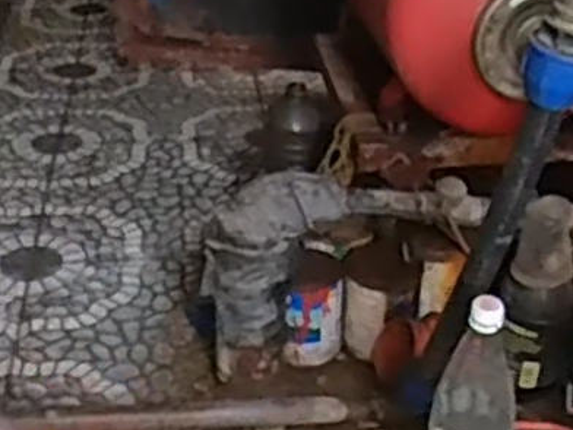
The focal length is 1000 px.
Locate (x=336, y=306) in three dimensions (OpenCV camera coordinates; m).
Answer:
(0.067, 0.121, 1.324)

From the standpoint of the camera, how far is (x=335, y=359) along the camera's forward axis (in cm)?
136.3

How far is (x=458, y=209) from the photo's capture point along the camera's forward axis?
1.196m

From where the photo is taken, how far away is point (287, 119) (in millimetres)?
1415

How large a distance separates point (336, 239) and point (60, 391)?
420mm

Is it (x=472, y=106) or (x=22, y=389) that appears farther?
(x=22, y=389)

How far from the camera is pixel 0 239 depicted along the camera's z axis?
5.228ft

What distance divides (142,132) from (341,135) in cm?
73.2

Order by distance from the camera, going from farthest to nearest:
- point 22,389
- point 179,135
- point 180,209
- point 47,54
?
point 47,54
point 179,135
point 180,209
point 22,389

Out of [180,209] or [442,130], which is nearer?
[442,130]

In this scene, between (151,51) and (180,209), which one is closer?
(180,209)

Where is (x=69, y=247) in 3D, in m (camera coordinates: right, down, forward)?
(-0.338, 0.051, 1.571)

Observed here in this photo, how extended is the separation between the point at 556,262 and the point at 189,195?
0.724 metres

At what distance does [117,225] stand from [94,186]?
0.136 meters

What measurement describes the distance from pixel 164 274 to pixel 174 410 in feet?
1.113

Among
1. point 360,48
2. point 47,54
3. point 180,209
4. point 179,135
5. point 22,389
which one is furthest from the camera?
point 47,54

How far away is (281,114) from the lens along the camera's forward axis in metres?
1.422

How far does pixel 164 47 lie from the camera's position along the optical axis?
2.115 metres

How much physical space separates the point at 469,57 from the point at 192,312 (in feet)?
1.871

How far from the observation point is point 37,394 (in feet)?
4.287

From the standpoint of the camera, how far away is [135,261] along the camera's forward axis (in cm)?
155.4

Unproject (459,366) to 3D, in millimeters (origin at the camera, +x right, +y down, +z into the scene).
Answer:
(173, 151, 994)

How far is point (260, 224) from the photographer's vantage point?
3.839 feet
